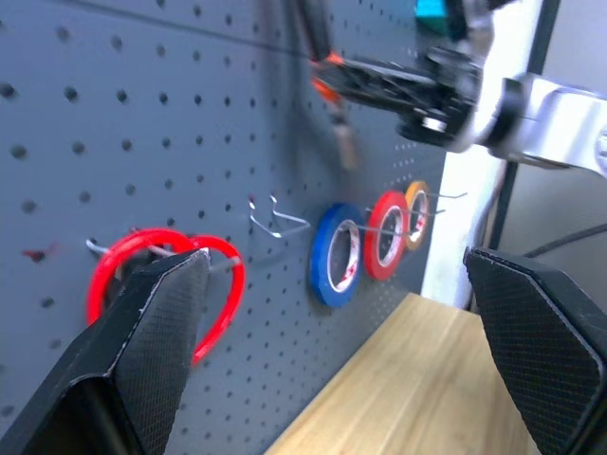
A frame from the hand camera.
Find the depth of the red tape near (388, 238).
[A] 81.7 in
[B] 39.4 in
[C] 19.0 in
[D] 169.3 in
C
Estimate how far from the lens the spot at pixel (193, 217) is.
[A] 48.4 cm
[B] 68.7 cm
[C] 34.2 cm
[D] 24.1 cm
D
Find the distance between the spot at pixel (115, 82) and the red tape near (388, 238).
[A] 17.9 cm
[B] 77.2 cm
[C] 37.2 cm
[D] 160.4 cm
C
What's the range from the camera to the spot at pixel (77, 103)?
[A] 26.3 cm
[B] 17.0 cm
B
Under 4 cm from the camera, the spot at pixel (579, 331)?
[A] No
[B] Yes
A
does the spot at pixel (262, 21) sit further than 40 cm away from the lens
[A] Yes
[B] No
B
